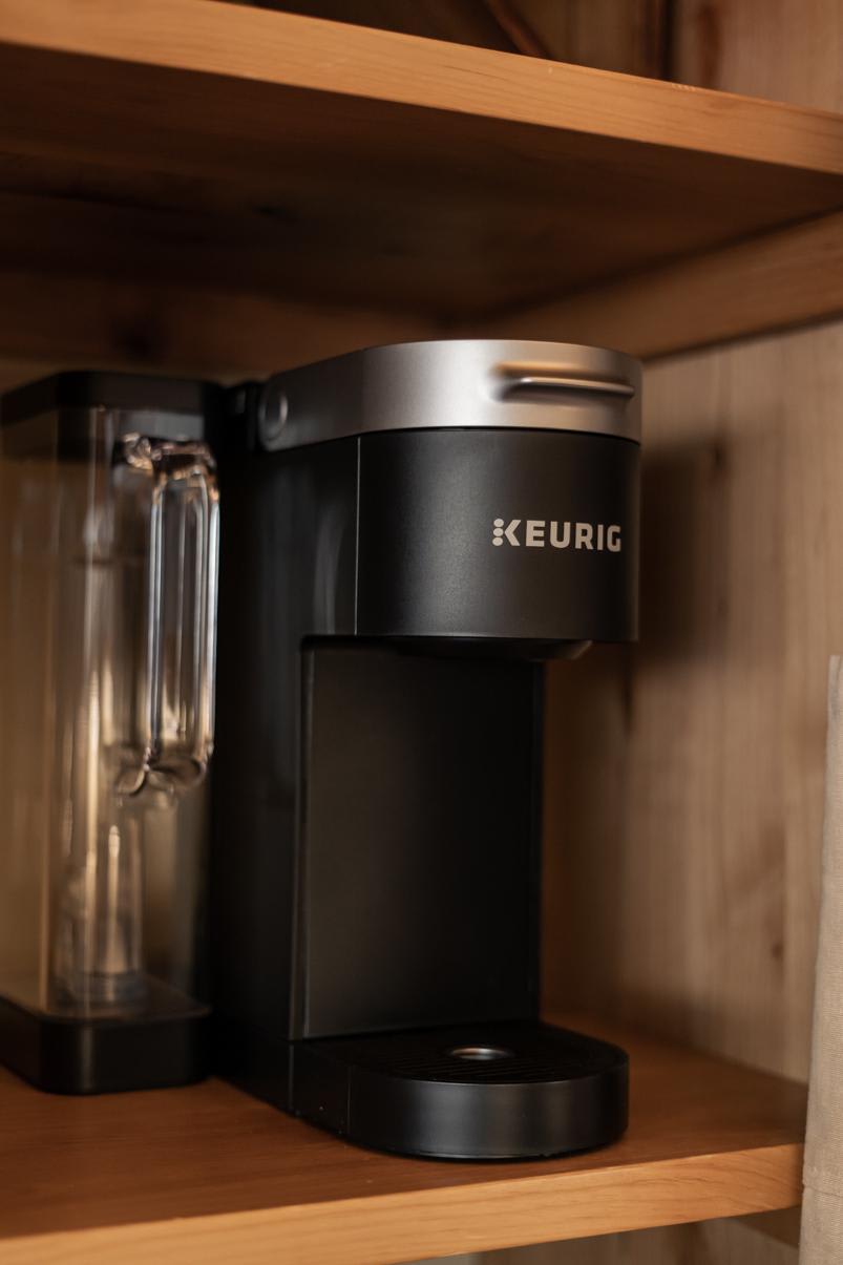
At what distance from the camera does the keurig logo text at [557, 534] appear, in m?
0.939 m
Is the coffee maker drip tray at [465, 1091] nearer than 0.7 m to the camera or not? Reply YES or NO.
NO
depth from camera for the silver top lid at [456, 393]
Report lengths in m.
0.934 m
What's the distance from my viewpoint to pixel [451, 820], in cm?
104.1 cm
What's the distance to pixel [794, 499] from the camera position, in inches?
41.4 in
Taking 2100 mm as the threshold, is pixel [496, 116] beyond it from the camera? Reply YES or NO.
NO
